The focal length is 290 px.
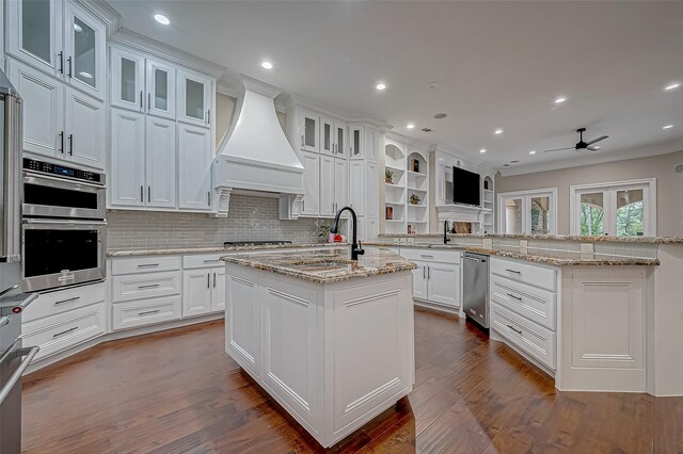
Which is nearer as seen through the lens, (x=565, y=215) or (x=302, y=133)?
(x=302, y=133)

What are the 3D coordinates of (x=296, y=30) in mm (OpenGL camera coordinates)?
(-448, 1946, -2867)

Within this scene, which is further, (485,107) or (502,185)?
(502,185)

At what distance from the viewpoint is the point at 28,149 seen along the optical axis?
2.15 meters

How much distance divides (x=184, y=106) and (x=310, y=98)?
1.78 metres

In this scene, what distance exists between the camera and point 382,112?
16.1ft

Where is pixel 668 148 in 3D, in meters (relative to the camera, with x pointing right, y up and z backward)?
(7.15, 1.72, -6.34)

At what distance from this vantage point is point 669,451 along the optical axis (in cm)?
145

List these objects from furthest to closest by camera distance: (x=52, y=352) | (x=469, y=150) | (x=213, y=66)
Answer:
(x=469, y=150)
(x=213, y=66)
(x=52, y=352)

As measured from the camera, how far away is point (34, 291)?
2168 mm

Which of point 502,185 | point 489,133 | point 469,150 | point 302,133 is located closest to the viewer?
point 302,133

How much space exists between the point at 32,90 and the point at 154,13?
1.23 m

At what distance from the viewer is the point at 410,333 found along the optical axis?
5.90 feet

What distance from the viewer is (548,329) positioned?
211 centimetres

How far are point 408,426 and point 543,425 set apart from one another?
0.76 meters

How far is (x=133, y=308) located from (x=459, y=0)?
416cm

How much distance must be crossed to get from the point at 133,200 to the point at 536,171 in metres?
9.53

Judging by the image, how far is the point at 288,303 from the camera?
1.60m

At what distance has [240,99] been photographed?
13.3 feet

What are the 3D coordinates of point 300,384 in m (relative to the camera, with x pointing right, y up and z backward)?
(-0.22, -0.83, -1.54)

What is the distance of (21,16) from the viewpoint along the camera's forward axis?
210 cm

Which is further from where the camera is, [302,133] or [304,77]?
[302,133]

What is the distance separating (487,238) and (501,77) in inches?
82.6
